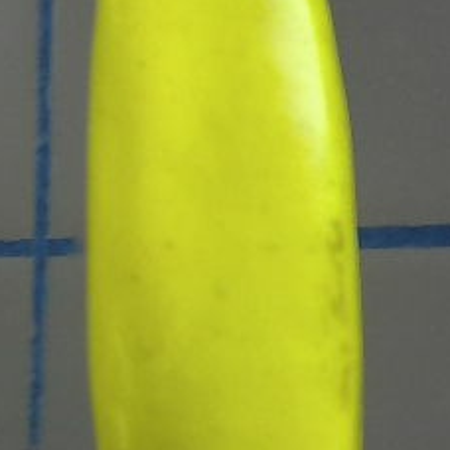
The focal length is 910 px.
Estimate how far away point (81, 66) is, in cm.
51.2
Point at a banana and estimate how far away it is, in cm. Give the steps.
Position in the image: (222, 190)
Endpoints: (87, 203), (354, 203)
Size in pixels = 354 − 87 = 267 px
Physical size ≈ 3.6 cm
Distance = focal length × physical size / size in pixels = 910 × 3.6 / 267 = 12.3 cm
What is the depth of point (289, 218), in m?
0.114
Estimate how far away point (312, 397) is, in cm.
11.2
